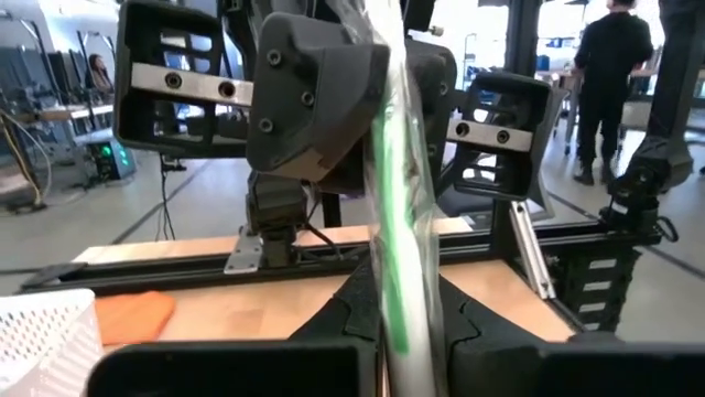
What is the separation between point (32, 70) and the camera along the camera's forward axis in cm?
384.7

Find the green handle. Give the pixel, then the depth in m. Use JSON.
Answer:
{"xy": [393, 254], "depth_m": 0.080}

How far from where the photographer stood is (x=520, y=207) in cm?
53.5

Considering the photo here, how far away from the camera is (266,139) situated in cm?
13.4

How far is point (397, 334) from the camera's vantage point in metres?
0.072

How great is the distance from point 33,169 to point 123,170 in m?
0.809

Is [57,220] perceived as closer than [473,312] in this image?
No

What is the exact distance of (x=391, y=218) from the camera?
8.3 cm

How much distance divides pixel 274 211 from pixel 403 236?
460mm

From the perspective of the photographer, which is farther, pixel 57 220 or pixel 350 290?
pixel 57 220

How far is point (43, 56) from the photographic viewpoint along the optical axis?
3928 millimetres

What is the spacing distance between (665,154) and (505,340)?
669mm

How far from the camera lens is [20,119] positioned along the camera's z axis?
141.62 inches

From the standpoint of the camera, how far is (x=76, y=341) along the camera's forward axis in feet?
1.110

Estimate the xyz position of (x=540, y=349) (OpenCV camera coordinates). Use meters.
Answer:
(0.019, 0.015, 0.037)

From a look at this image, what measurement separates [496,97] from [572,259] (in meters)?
0.517

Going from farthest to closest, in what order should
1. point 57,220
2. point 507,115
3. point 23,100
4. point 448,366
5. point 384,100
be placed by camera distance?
1. point 23,100
2. point 57,220
3. point 507,115
4. point 384,100
5. point 448,366

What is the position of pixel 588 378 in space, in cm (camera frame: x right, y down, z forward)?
(2.4, 1.8, 3.6)
